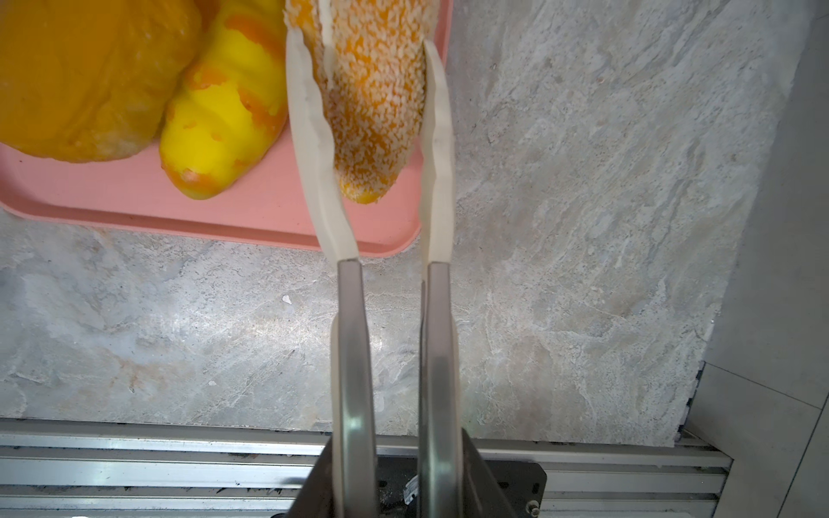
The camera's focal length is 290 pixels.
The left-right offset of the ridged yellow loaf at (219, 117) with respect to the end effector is nine centimetres left.
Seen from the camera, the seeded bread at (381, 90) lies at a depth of ten centimetres.
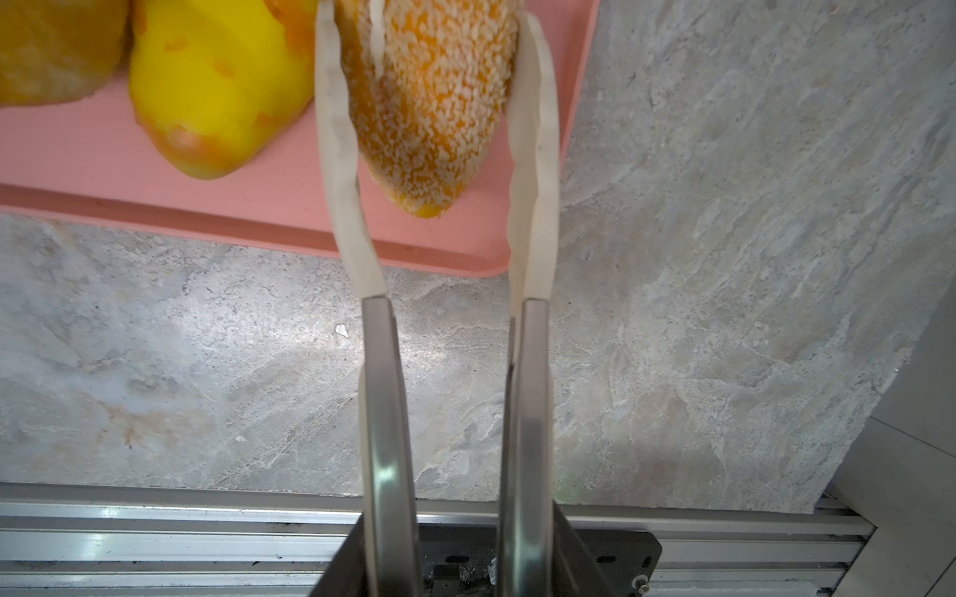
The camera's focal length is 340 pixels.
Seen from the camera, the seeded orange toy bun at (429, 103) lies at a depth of eleven centimetres.
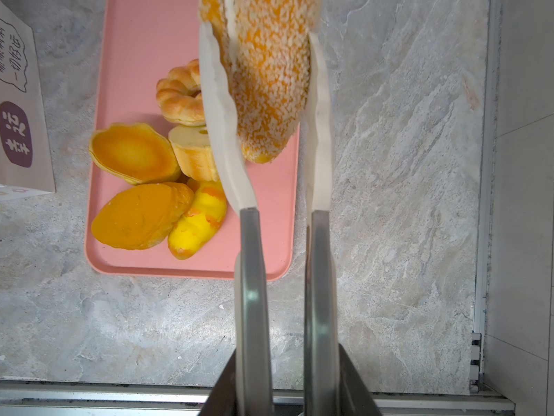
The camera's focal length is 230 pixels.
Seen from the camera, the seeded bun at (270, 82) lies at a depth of eleven centimetres.
